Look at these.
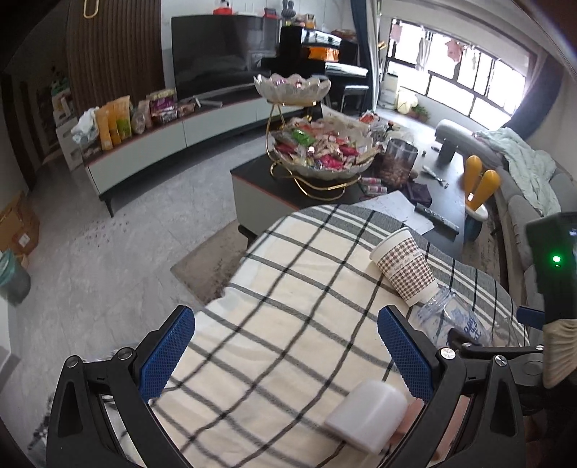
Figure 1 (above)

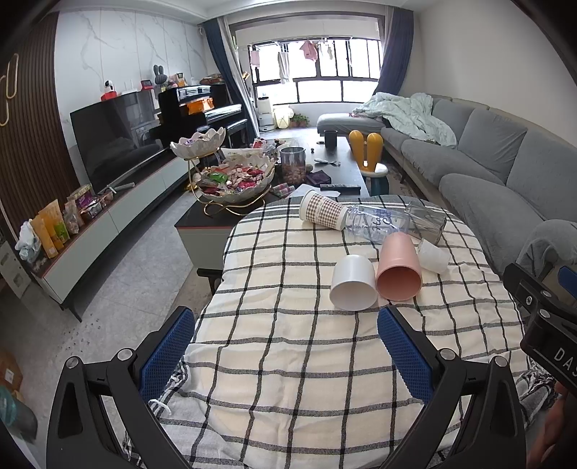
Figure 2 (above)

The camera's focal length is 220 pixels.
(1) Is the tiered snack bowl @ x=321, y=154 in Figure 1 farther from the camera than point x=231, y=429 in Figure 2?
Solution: Yes
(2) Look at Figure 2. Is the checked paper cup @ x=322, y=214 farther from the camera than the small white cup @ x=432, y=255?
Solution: Yes
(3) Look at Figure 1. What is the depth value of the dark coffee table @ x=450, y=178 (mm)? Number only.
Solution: 763
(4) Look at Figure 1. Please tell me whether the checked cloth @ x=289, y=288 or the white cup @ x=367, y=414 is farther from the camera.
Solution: checked cloth
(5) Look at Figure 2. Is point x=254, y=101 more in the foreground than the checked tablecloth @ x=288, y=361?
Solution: No
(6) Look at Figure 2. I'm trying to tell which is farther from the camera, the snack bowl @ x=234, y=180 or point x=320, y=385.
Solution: snack bowl @ x=234, y=180
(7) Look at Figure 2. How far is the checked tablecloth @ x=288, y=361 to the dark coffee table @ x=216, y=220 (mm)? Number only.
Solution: 569
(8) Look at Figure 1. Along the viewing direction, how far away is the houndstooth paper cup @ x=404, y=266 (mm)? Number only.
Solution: 251
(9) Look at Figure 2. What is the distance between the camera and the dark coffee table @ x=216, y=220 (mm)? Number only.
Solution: 720
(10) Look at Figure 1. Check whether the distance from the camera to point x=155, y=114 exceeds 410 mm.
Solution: Yes
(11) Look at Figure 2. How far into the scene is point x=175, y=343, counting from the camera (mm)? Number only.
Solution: 80
